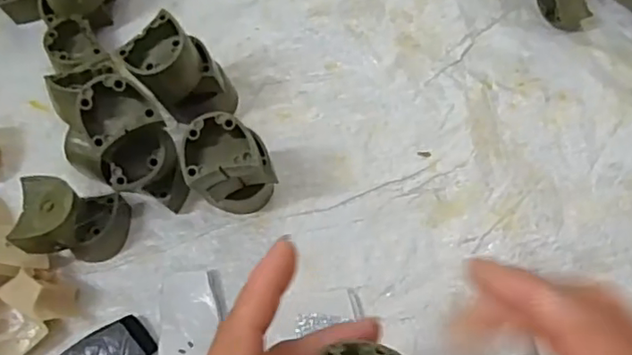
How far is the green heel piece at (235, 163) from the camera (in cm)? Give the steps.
Opposite edges: (229, 113), (229, 213)
True size ≈ 6.5 cm
Size in pixels = 213 − 113 = 100 px
Focal length ≈ 580 px
Distance from the camera = focal length × true size / size in pixels = 580 × 6.5 / 100 = 37.7 cm
